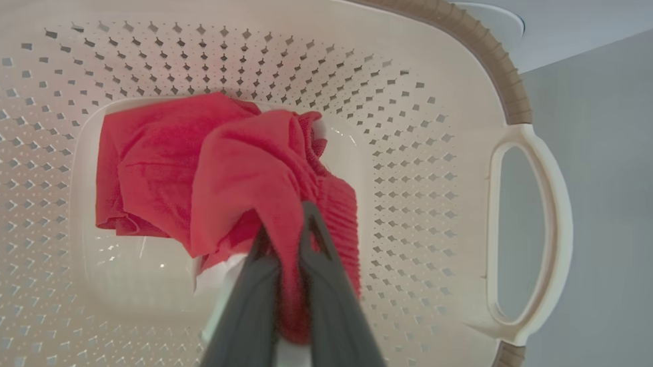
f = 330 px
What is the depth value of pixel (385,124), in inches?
8.1
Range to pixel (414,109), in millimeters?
190
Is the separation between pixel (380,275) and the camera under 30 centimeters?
yes
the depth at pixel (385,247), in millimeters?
206
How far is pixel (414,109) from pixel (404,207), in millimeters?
57
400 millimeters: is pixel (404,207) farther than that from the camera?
no
